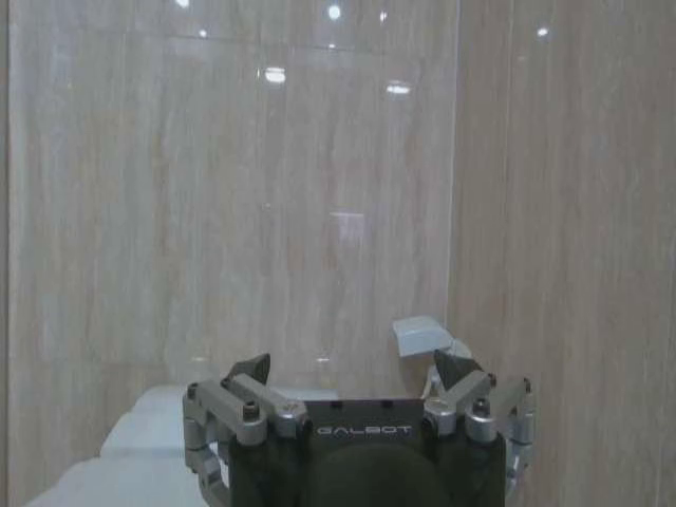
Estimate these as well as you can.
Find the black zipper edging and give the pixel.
I can't find the black zipper edging in this picture.
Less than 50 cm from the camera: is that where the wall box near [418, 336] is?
no
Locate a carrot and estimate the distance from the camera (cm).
This image doesn't seem to have a carrot in it.
